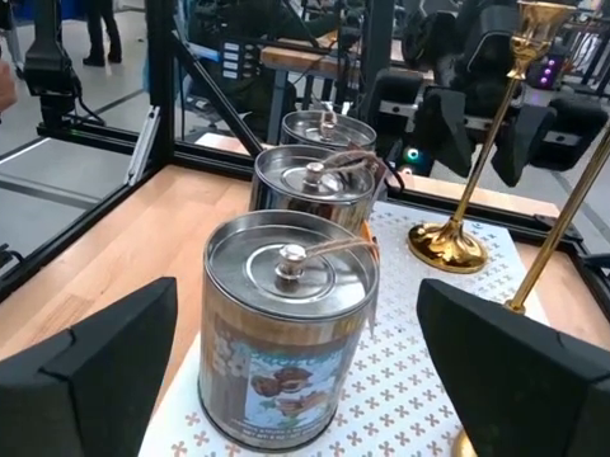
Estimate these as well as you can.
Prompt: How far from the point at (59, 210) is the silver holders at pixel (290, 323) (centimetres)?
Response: approximately 216.3 cm

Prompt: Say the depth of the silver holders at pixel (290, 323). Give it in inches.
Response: approximately 5.9 in

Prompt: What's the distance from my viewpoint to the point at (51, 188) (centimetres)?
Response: approximately 208.3 cm

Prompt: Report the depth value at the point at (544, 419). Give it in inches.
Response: approximately 2.8 in

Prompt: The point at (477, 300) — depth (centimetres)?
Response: approximately 9.4 cm

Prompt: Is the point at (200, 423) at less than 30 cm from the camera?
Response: yes

